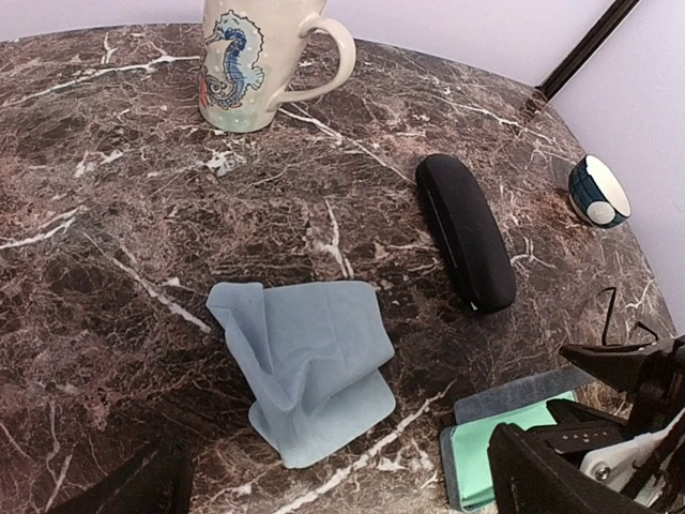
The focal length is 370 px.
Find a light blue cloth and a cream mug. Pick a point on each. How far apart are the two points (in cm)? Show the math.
Light blue cloth: pixel (310, 345), depth ≈ 24.0 cm
Cream mug: pixel (255, 38), depth ≈ 21.9 cm
Offset in the image plane ≈ 21.3 cm
Depth offset = 24.0 − 21.9 = 2.1 cm
Distance = √(offset in the image plane² + depth offset²) = √(21.3² + 2.1²) = 21.4 cm
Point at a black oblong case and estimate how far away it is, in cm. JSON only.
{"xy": [455, 208], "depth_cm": 30.3}
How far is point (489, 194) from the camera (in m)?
0.40
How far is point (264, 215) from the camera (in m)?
0.28
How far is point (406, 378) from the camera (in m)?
0.25
